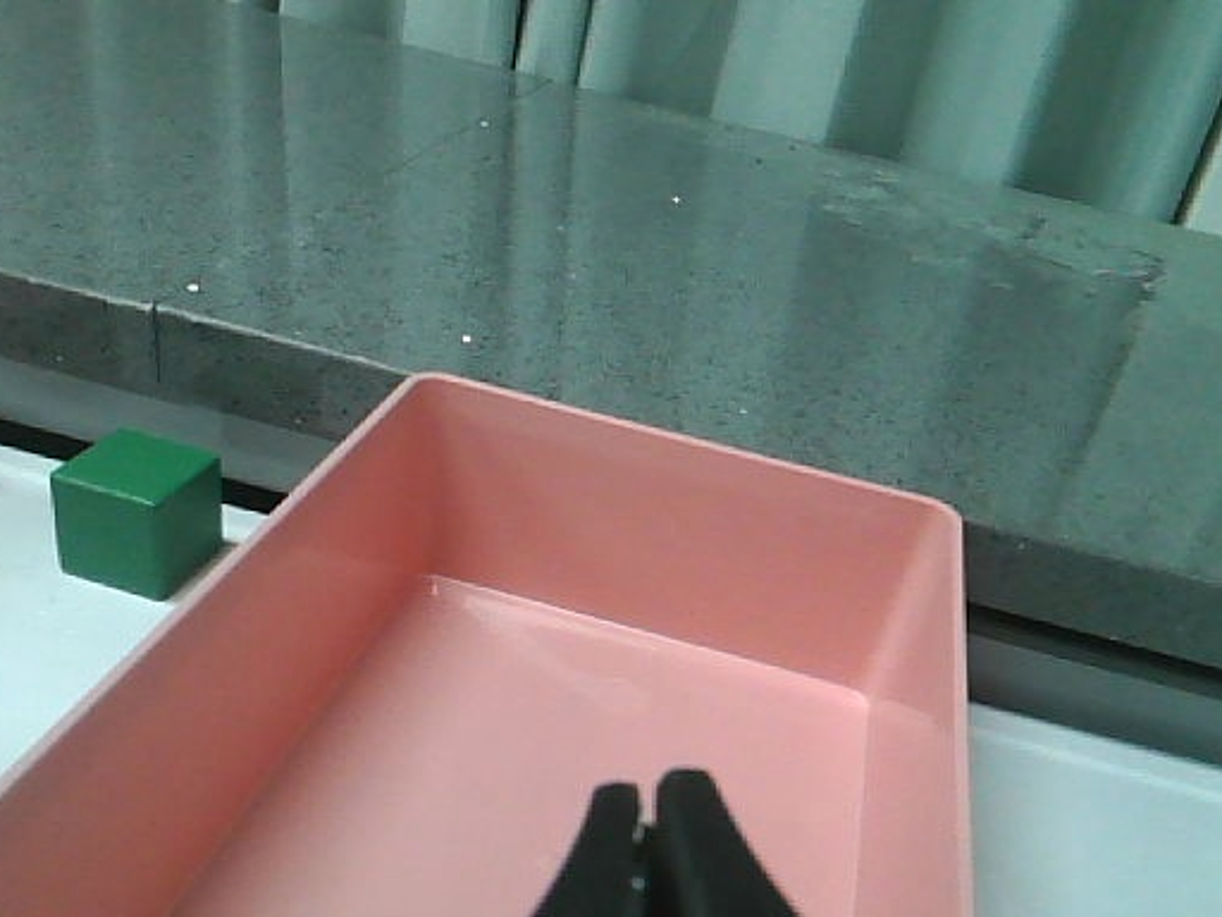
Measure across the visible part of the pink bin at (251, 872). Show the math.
Real size ≈ 26.7 cm
Edges: (13, 770), (965, 741)
Size in the image = √((965 - 13)² + (770 - 741)²) = 952 px
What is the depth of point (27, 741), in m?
0.43
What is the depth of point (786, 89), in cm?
104.6
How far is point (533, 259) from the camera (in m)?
0.67
